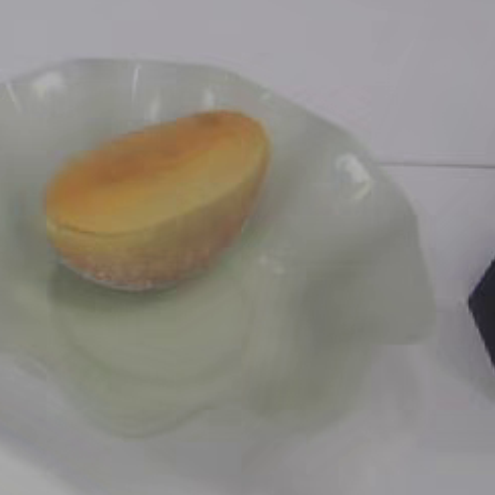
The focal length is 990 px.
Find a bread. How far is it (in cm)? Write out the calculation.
Location: (140, 214)
Opposite edges: (136, 133), (192, 272)
Size in pixels = sqrt((192 - 136)^2 + (272 - 133)^2) = 150 px
Real size ≈ 6.4 cm
Depth = focal length * real size / size in pixels = 990 * 6.4 / 150 = 42.2 cm
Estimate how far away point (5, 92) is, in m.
0.44
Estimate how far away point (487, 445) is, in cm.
42.8
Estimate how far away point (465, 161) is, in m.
0.55
